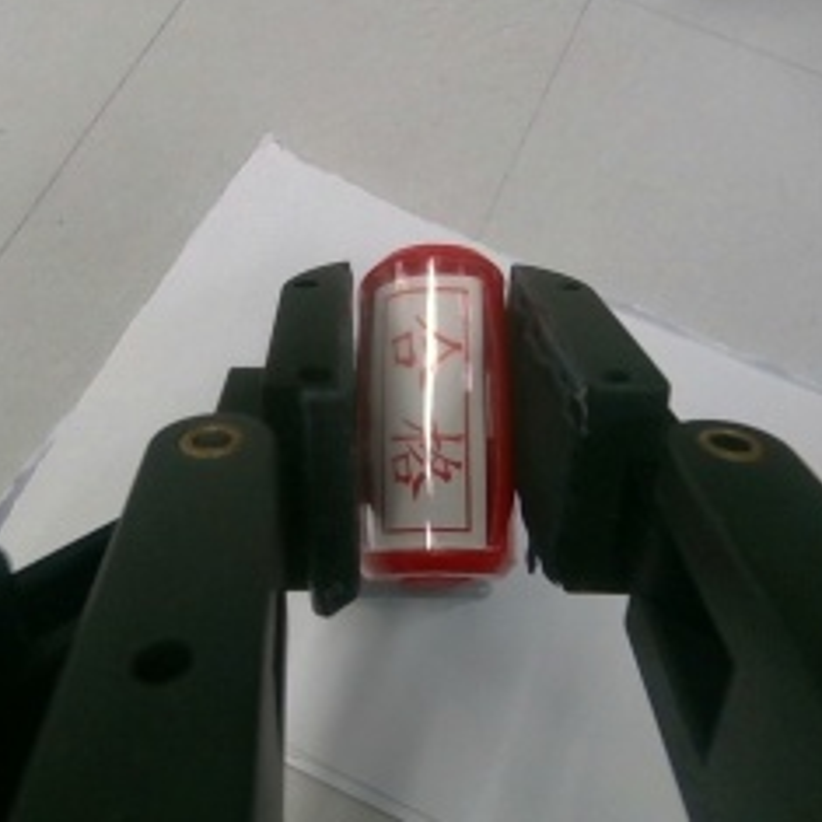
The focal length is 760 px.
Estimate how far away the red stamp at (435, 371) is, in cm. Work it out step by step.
True size ~ 4.7 cm
Edges: (435, 246), (435, 578)
Size in the image = 578 - 246 = 332 px
Depth = focal length * true size / size in the image = 760 * 4.7 / 332 = 10.8 cm
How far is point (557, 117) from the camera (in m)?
0.180
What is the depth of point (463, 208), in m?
0.170
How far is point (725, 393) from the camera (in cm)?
15.6
